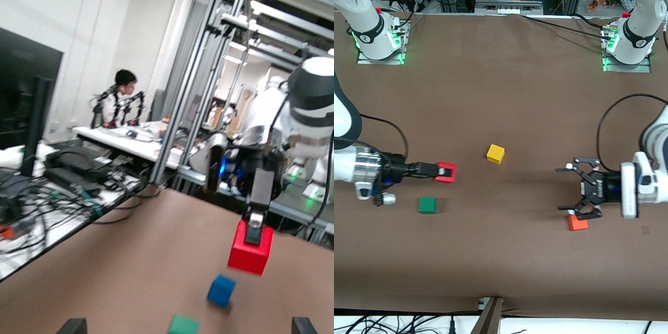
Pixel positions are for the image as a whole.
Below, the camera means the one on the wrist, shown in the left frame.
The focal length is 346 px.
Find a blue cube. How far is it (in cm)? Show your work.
Pixel: (221, 289)
Endpoints: (214, 305), (228, 277)
Apparent size = √((228 - 214)² + (305 - 277)²) = 31 px
Real size ≈ 7.3 cm
Distance from the camera = focal length × real size / apparent size = 346 × 7.3 / 31 = 81.5 cm
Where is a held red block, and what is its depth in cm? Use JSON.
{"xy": [251, 250], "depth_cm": 55.7}
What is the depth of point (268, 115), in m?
0.691
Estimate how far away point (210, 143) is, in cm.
64.6
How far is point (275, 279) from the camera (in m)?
1.053
